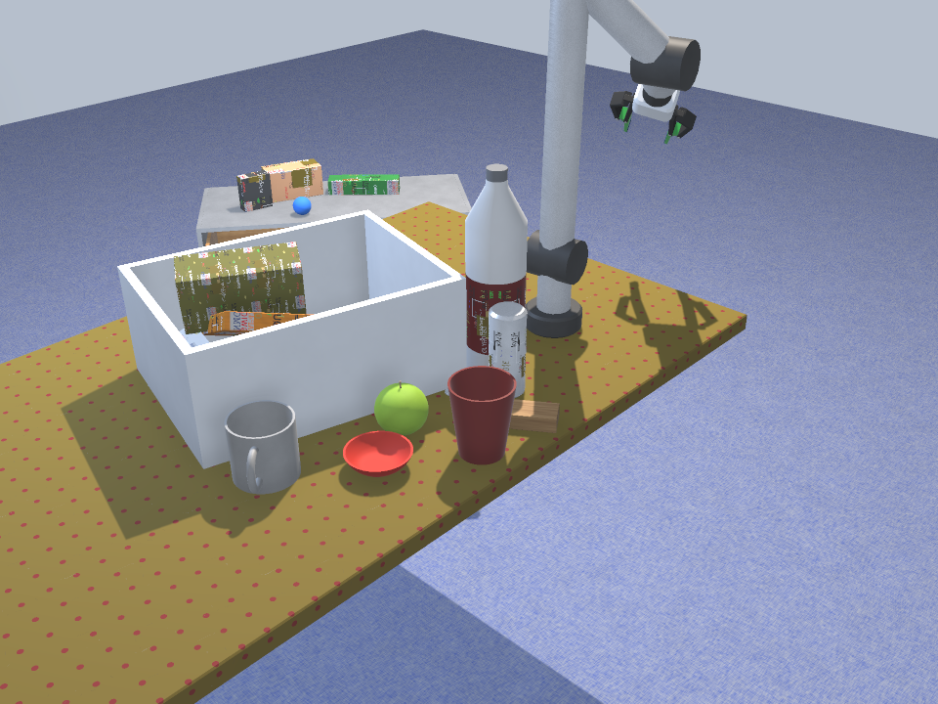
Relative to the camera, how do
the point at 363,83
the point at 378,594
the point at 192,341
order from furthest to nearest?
the point at 363,83, the point at 378,594, the point at 192,341

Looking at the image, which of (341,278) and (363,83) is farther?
(363,83)

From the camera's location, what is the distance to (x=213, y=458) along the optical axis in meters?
1.302

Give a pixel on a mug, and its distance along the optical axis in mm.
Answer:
[266,454], 1227 mm

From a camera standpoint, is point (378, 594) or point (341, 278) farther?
point (378, 594)

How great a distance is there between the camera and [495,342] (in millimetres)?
1399

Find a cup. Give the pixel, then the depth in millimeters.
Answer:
(482, 418), 1258 millimeters

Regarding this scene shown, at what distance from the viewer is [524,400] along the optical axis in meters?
1.397

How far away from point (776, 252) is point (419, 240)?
237.4 centimetres

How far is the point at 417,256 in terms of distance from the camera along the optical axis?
148.1 centimetres

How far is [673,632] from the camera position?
7.191 feet

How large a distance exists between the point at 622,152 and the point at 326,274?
3.606 m

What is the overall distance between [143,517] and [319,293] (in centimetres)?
52.5

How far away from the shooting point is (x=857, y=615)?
2.233 meters

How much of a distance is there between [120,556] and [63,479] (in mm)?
187

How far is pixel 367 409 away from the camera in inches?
55.30

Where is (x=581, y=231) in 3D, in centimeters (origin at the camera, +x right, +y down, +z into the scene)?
(46.1, -49.3, 411.5)

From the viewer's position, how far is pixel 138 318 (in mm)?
1407

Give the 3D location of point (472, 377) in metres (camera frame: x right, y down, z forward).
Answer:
(0.004, 0.034, 1.320)
